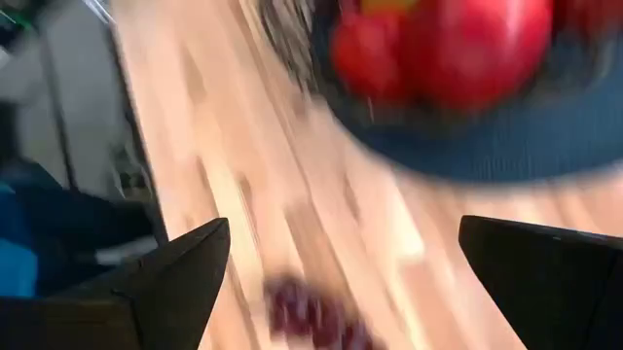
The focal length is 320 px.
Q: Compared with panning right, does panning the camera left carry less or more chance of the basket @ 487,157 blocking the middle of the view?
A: less
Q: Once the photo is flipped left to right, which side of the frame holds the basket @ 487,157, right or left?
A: left
